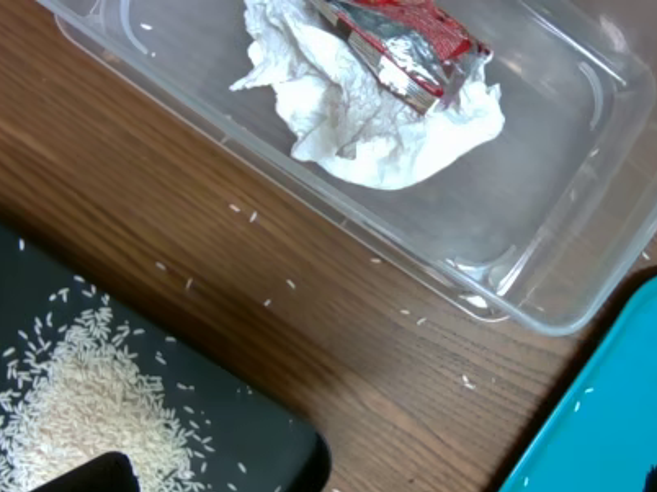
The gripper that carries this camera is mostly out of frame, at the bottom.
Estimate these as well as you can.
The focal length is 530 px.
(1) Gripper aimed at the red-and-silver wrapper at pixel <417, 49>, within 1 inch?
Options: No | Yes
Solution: No
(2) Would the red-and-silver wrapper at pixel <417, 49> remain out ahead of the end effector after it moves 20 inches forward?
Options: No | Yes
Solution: No
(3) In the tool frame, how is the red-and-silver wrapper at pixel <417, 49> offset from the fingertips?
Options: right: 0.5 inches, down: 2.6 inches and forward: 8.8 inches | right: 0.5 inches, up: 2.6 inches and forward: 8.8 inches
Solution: right: 0.5 inches, up: 2.6 inches and forward: 8.8 inches
